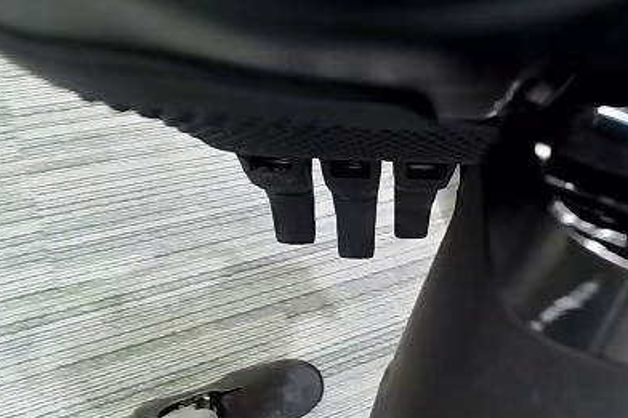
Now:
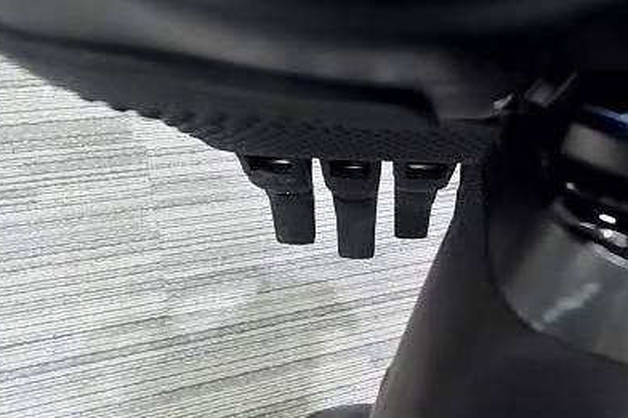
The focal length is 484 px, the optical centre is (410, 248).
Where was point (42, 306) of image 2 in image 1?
out of view
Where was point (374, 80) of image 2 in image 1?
on the gripper
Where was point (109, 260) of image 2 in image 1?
out of view
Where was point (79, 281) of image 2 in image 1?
out of view
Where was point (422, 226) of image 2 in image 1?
on the gripper
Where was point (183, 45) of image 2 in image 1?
on the gripper
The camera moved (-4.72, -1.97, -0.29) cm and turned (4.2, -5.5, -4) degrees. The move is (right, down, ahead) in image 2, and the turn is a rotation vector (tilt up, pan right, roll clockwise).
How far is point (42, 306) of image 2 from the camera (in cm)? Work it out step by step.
Match in image 1: out of view, so can't triangulate
Depth by eye ~ 48.7 cm
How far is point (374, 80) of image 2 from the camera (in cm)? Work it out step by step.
Match in image 1: it moves with the camera, so can't triangulate
Depth by eye ~ 5.6 cm
